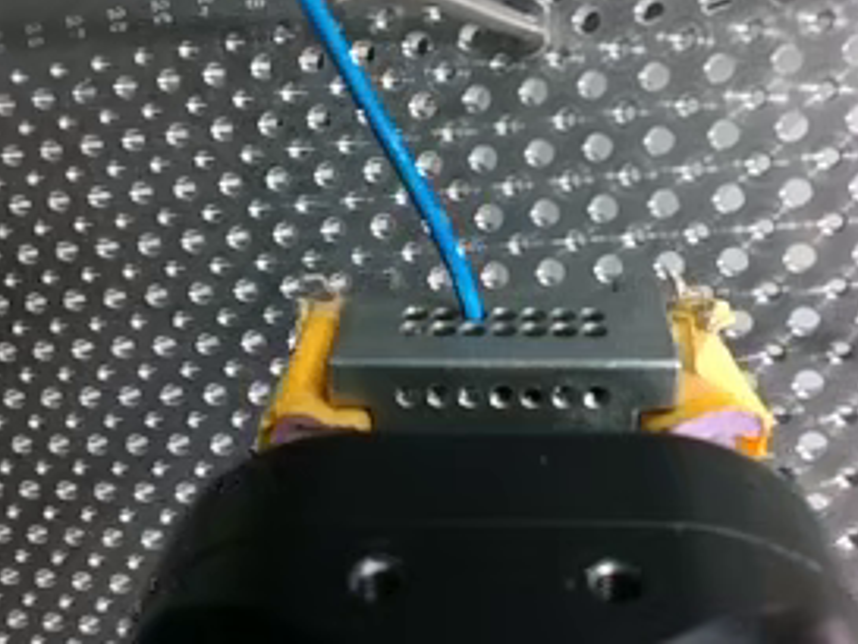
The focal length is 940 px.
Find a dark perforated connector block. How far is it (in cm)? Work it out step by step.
Location: (564, 365)
Opposite edges: (331, 365), (673, 357)
Size in pixels = √((673 − 331)² + (365 − 357)²) = 342 px
Actual size ≈ 4.1 cm
Depth = focal length × actual size / size in pixels = 940 × 4.1 / 342 = 11.3 cm
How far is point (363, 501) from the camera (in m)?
0.081
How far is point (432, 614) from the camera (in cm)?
7.0
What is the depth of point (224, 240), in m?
0.359
